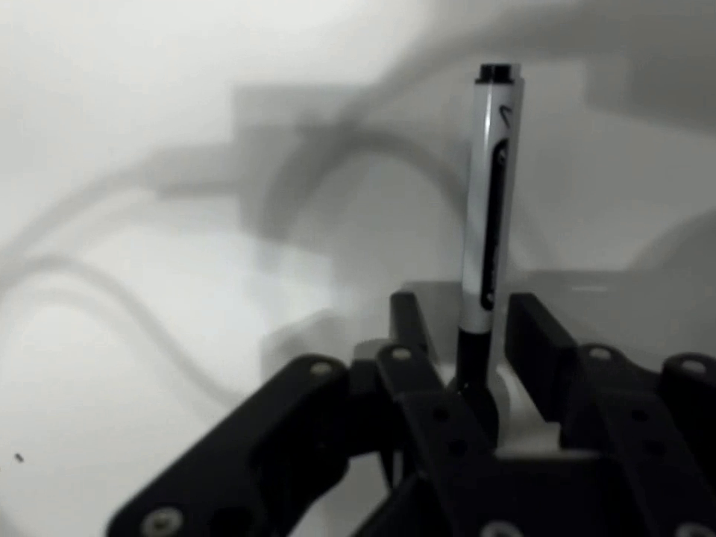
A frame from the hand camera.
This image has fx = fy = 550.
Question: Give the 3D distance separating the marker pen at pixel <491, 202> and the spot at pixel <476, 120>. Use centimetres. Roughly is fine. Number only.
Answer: 2

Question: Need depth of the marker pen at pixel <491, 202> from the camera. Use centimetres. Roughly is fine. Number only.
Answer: 15

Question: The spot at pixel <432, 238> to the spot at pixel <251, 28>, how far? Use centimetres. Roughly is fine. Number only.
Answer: 8

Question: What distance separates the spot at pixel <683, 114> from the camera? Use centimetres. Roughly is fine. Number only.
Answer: 15

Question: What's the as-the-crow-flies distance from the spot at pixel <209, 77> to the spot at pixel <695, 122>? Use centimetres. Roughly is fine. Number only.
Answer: 14

